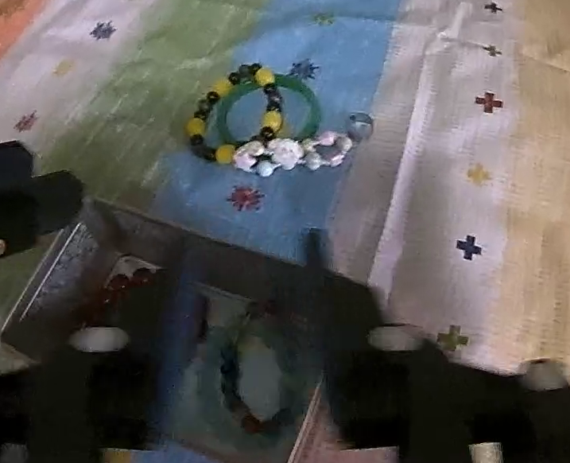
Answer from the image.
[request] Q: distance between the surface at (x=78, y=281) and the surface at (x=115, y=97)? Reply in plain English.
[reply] The Euclidean distance from the surface at (x=78, y=281) to the surface at (x=115, y=97) measures 16.9 cm.
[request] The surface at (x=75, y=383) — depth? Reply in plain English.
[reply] The surface at (x=75, y=383) lies at roughly 7.4 cm from the camera.
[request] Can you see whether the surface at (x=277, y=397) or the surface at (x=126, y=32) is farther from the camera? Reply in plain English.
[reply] As for the surface at (x=277, y=397) and the surface at (x=126, y=32), the farther away is the surface at (x=126, y=32).
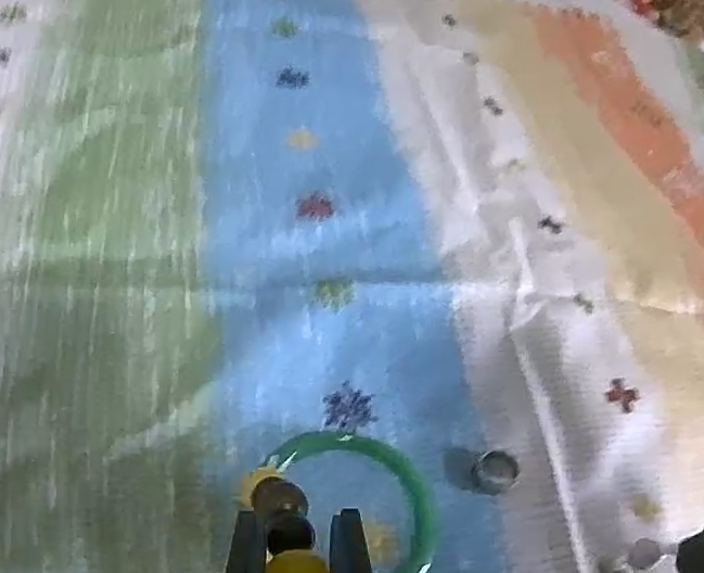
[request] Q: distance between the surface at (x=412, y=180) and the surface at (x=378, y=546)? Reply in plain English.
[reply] The Euclidean distance from the surface at (x=412, y=180) to the surface at (x=378, y=546) measures 21.3 cm.
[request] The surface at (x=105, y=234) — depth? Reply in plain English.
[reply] The surface at (x=105, y=234) lies at roughly 30.2 cm from the camera.
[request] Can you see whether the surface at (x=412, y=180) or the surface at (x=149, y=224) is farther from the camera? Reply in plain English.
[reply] As for the surface at (x=412, y=180) and the surface at (x=149, y=224), the farther away is the surface at (x=412, y=180).
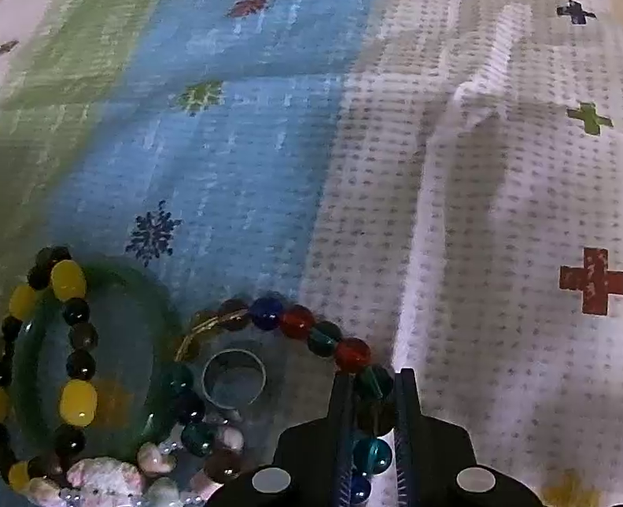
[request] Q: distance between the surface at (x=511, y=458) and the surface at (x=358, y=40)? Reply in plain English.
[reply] The Euclidean distance from the surface at (x=511, y=458) to the surface at (x=358, y=40) measures 15.4 cm.
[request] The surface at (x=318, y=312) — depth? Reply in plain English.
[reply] The surface at (x=318, y=312) lies at roughly 13.4 cm from the camera.
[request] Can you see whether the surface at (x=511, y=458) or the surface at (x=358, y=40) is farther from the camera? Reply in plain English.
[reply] As for the surface at (x=511, y=458) and the surface at (x=358, y=40), the farther away is the surface at (x=358, y=40).
